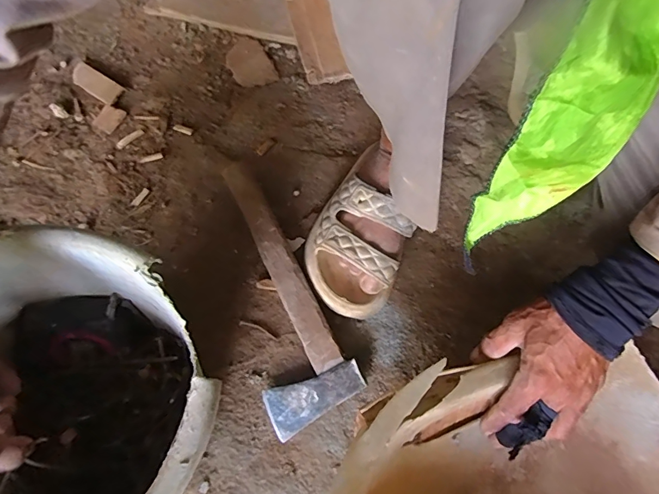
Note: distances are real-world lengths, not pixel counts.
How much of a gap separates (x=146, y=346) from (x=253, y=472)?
0.550 feet

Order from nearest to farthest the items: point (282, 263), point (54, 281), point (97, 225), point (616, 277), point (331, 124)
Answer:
point (616, 277), point (54, 281), point (282, 263), point (97, 225), point (331, 124)

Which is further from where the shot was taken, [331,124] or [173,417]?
[331,124]

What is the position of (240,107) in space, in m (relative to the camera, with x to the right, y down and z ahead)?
(-0.132, -0.206, 0.645)

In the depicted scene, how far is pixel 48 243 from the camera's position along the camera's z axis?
33.6 centimetres

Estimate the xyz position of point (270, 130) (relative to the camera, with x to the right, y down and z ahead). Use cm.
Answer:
(-8.5, -16.8, 62.5)

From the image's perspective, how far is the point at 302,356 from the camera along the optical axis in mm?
484

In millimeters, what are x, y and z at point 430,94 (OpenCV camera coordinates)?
(55, -83, 233)

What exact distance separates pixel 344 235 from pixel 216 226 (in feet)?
0.58

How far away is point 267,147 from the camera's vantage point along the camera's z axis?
613mm

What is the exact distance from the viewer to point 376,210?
1.571 feet

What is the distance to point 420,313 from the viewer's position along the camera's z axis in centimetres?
50.8

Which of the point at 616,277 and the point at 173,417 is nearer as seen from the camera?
the point at 616,277

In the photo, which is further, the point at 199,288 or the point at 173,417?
the point at 199,288

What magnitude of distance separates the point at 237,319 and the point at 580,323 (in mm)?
353

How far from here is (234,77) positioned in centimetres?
67.0

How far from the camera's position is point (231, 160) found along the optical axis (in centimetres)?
59.8

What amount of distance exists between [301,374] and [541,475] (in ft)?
0.86

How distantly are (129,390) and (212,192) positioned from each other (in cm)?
26.6

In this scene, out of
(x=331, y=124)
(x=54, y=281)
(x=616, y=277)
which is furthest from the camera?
(x=331, y=124)

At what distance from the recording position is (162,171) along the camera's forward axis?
59.7cm

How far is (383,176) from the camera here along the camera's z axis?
1.622 ft

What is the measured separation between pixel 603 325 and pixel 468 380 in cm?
11.8
